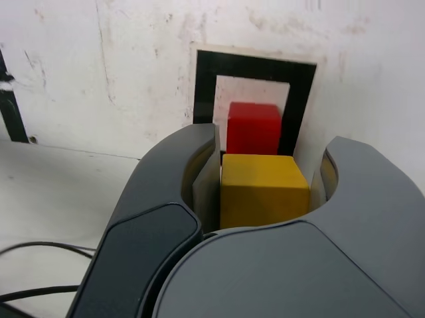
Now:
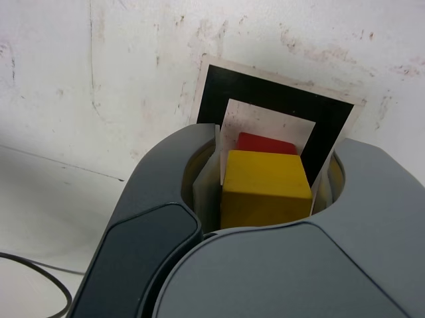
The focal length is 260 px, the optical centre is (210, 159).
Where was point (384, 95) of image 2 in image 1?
[340, 52]
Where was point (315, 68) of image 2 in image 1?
[281, 39]
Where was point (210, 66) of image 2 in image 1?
[198, 51]
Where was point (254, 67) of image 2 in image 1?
[233, 46]
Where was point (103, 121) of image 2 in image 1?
[119, 110]
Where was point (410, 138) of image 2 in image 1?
[369, 85]
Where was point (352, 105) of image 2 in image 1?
[315, 65]
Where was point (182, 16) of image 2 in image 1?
[171, 15]
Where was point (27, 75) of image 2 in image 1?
[55, 81]
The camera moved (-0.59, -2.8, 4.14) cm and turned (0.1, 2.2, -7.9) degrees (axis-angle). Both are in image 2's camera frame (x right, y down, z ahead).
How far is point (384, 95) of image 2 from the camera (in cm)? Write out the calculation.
Same point in image 1: (340, 52)
Lens distortion: small
Without the rotation = (340, 52) rotated by (-0.1, -2.2, 7.9) degrees = (341, 72)
Shift in x = 341 - 384 = -43 px
Pixels from centre = 341 - 210 = 131 px
Depth = (focal length * move right - pixels from centre * move ahead) / shift = (260 * (-0.59) - 131 * 4.14) / (-43) = (-153.4 - 542.34) / (-43) = -695.74 / (-43) = 16.2 cm
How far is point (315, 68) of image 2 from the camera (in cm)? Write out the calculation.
Same point in image 1: (281, 39)
Lens distortion: small
Without the rotation = (281, 39) rotated by (-0.1, -2.2, 7.9) degrees = (286, 51)
Shift in x = 286 - 315 = -29 px
Pixels from centre = 286 - 210 = 76 px
Depth = (focal length * move right - pixels from centre * move ahead) / shift = (260 * (-0.59) - 76 * 4.14) / (-29) = (-153.4 - 314.64) / (-29) = -468.04 / (-29) = 16.1 cm
